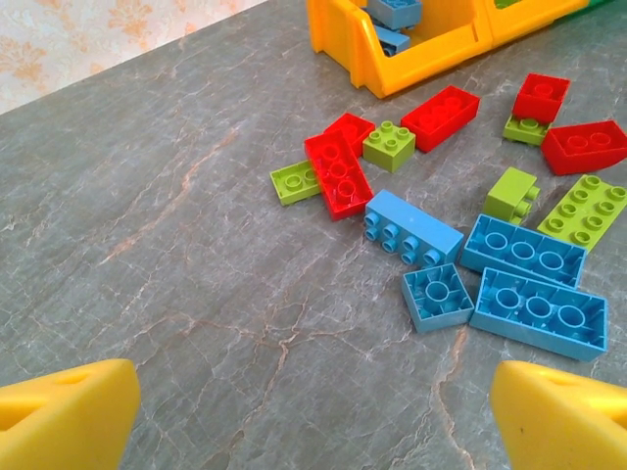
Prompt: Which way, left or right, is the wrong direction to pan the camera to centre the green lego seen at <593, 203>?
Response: left

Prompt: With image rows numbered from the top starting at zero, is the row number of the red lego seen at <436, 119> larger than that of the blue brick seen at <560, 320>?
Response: no

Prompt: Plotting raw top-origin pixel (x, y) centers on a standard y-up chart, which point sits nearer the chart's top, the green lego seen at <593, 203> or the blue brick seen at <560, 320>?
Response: the blue brick

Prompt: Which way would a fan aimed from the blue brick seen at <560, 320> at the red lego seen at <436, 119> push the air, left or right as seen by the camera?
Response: left

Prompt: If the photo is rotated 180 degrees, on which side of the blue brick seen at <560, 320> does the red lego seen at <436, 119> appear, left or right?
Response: right

